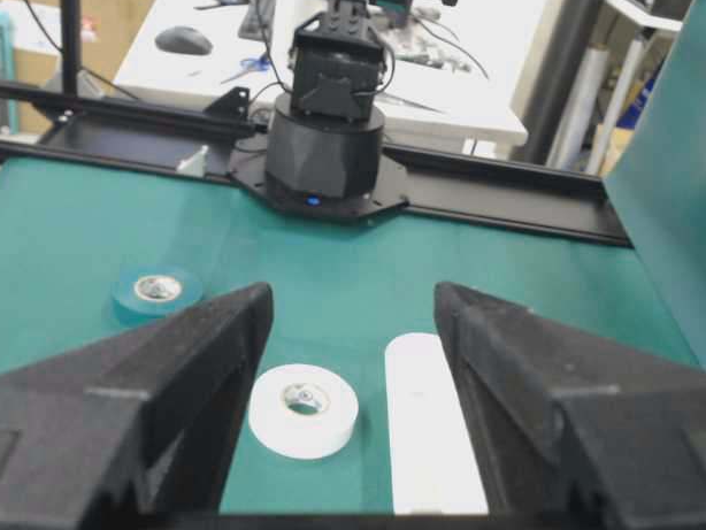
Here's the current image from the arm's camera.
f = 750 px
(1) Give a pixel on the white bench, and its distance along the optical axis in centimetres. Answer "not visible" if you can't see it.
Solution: (451, 102), 134 centimetres
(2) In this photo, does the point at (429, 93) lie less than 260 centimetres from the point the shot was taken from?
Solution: yep
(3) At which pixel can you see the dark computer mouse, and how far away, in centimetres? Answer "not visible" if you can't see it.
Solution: (183, 39), 134 centimetres
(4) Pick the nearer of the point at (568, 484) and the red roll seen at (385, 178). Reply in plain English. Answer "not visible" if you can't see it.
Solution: not visible
